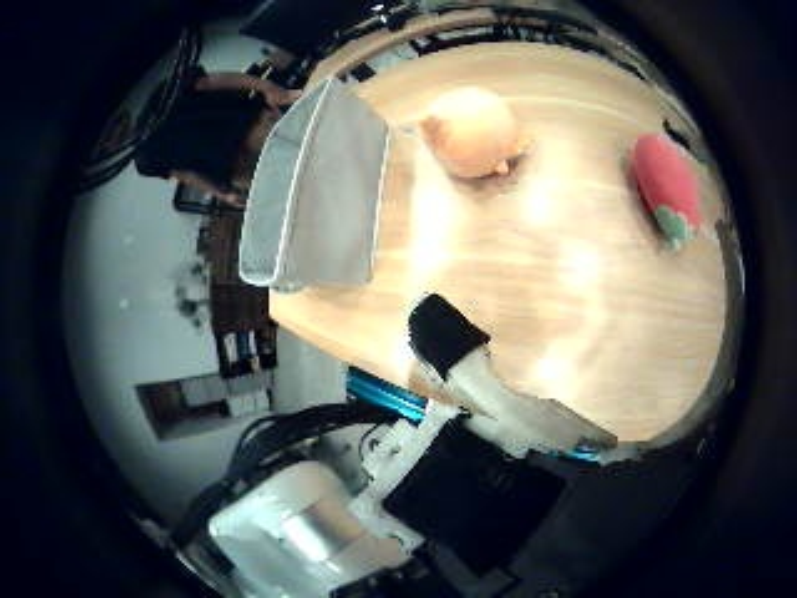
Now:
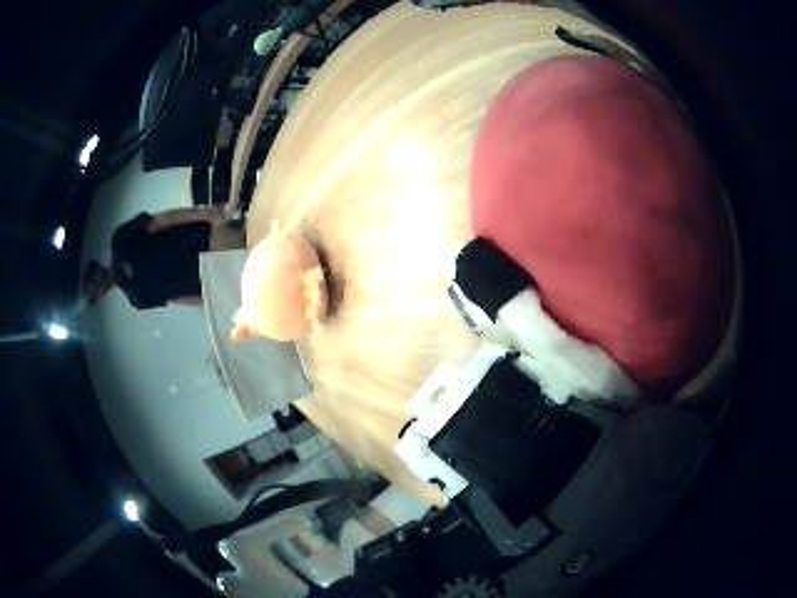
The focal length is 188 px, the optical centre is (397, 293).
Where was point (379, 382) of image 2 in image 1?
[539, 237]
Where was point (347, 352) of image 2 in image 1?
[500, 211]
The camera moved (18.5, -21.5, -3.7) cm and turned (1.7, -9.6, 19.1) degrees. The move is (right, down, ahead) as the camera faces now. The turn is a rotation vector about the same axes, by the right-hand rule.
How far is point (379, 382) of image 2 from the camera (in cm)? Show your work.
In image 1: (539, 237)
Lens distortion: too large to triangulate
Depth by eye ≈ 19.5 cm
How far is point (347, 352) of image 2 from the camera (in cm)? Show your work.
In image 1: (500, 211)
Lens distortion: too large to triangulate
Depth by eye ≈ 22.8 cm
